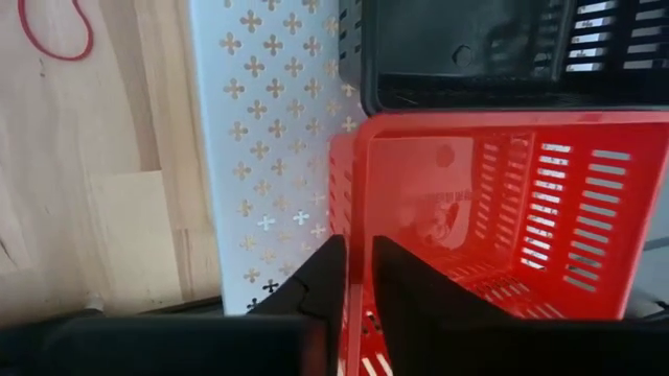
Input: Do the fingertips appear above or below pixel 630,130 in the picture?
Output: Below
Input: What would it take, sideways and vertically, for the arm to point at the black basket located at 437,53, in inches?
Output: 1.5 inches to the right / 2.3 inches up
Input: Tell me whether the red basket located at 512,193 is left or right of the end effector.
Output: Right
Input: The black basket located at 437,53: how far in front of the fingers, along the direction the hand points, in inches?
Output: Approx. 3.0 inches
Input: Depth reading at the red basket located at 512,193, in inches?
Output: Approx. 7.7 inches
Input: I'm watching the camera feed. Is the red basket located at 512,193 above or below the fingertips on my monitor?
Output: Above
